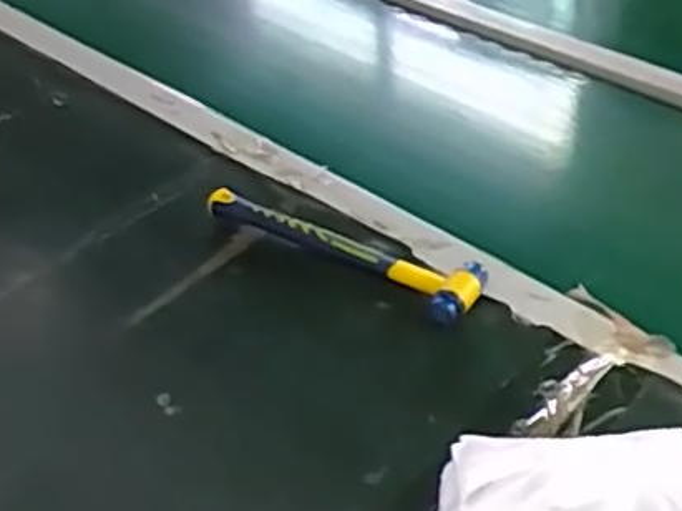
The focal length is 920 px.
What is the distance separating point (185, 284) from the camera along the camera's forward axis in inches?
28.83

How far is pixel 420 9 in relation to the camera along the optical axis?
109.3 cm

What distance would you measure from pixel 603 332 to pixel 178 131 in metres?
0.458

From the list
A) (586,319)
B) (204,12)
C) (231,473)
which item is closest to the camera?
(231,473)

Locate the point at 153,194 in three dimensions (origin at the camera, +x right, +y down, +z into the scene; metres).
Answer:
(-0.166, -0.054, 0.820)

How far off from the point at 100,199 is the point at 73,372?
0.709 feet

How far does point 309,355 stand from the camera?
2.184ft

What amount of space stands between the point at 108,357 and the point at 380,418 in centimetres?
21.1

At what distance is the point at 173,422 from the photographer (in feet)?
2.082

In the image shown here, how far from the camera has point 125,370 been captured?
26.49 inches

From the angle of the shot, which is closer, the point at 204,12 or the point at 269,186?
the point at 269,186

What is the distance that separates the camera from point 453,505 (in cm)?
51.3

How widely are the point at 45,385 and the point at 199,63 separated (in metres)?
0.862

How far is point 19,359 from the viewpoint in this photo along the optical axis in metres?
0.688

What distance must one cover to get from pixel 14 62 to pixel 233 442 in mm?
606

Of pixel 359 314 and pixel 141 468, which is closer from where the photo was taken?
pixel 141 468

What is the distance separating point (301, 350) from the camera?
670 millimetres

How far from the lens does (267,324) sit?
69.2cm

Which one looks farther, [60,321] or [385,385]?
[60,321]

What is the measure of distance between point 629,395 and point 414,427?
0.143 metres

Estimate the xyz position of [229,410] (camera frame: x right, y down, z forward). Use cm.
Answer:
(-7.6, 10.6, 63.5)

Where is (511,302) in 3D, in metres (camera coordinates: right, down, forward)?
(0.129, 0.036, 0.694)

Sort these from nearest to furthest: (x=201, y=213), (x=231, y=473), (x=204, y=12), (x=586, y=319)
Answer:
(x=231, y=473) < (x=586, y=319) < (x=201, y=213) < (x=204, y=12)
